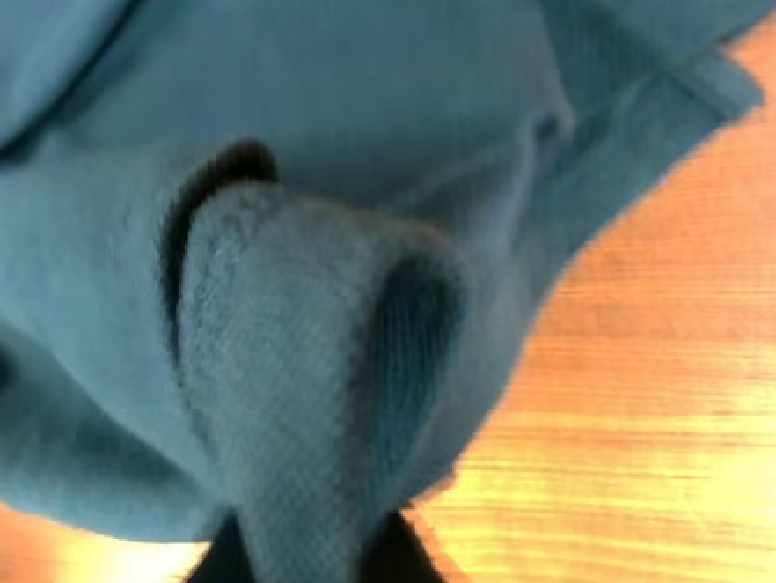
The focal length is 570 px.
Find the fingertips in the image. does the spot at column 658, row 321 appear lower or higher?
higher
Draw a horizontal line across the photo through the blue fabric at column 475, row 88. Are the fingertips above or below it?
below
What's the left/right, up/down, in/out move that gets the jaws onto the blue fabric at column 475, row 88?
right by 48 millimetres, up by 49 millimetres and forward by 120 millimetres
